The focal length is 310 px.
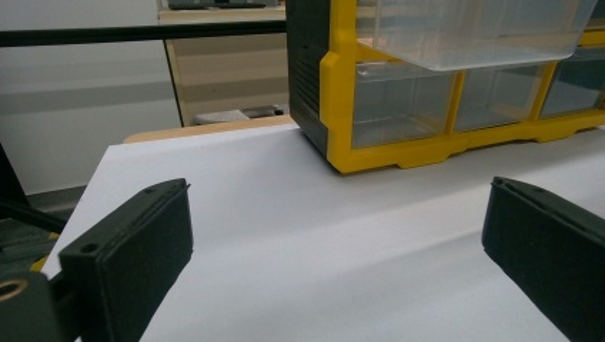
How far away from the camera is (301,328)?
164mm

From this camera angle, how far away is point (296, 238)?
0.742 feet

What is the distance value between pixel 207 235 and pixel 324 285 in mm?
97

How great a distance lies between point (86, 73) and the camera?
45.33 inches

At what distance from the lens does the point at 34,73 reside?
109.7 cm

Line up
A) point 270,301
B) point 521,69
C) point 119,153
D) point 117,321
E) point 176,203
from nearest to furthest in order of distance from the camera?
point 117,321
point 176,203
point 270,301
point 521,69
point 119,153

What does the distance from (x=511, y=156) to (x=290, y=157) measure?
243 millimetres

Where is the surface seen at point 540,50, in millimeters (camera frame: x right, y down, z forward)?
(155, -79, 200)

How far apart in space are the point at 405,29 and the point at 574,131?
1.052ft

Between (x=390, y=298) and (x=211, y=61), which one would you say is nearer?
(x=390, y=298)

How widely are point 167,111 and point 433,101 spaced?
1242 millimetres

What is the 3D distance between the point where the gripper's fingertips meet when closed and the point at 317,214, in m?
0.141

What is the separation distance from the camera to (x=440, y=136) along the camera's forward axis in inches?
12.73

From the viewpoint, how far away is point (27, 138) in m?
1.175

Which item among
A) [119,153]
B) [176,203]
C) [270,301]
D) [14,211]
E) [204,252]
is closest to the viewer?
[176,203]

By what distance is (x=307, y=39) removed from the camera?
0.297m

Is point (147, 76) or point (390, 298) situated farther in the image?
point (147, 76)

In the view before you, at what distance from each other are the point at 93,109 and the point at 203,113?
418 millimetres

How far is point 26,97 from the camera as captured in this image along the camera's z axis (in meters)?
1.120

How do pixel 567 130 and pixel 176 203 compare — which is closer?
pixel 176 203

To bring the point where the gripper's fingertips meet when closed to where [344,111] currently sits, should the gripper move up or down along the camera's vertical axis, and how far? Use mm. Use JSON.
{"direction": "up", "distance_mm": 58}

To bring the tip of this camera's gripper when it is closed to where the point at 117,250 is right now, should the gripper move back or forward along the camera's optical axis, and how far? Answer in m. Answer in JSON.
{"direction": "back", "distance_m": 0.050}

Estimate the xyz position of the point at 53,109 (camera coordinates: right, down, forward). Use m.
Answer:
(-0.946, -0.236, 1.164)

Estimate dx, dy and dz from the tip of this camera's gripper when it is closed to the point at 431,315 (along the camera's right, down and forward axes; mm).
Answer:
(61, 72, 56)

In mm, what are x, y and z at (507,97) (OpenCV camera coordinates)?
(224, -81, 338)

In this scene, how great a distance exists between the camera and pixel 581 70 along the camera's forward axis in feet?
1.153

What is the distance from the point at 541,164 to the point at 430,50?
0.232 metres
